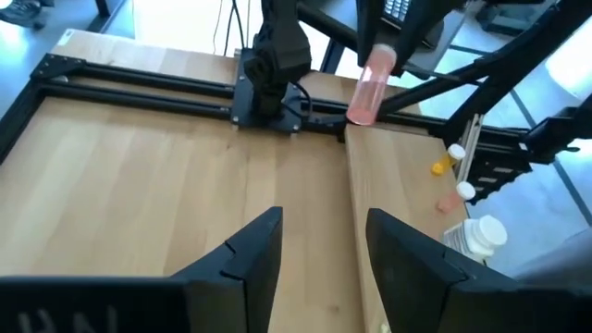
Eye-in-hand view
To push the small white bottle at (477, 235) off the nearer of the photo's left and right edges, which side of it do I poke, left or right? Left
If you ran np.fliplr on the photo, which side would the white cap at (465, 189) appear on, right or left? Left
